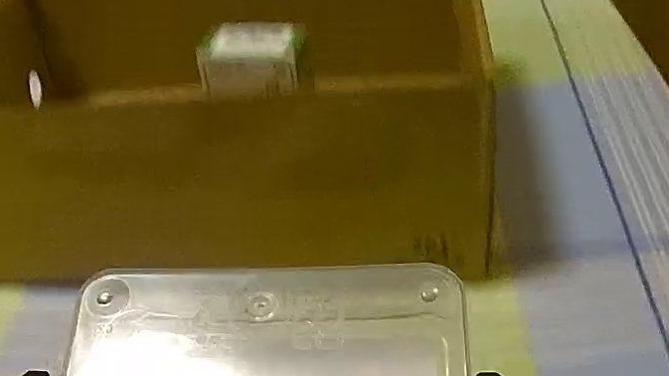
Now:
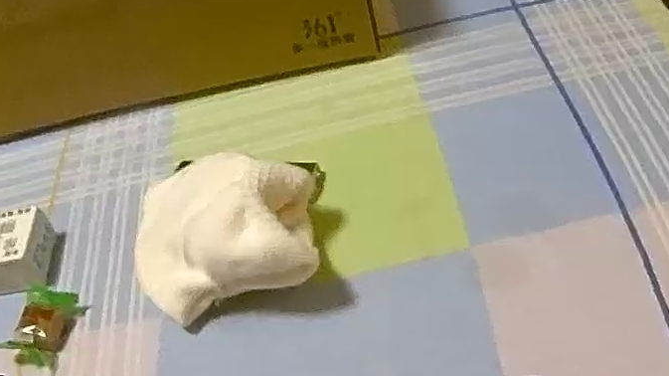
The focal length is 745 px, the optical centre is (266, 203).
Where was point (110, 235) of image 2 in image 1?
out of view
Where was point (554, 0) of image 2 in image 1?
out of view
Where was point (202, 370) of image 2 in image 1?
out of view
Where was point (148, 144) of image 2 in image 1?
hidden
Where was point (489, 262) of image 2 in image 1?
out of view
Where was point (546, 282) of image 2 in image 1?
out of view
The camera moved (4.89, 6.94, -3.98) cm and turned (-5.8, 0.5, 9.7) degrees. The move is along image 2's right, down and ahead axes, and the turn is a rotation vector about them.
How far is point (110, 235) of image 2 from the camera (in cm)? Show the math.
Same point in image 1: out of view, so can't triangulate
Depth ≈ 39.3 cm
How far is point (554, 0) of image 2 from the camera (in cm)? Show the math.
Same point in image 1: out of view, so can't triangulate
Depth ≈ 42.5 cm
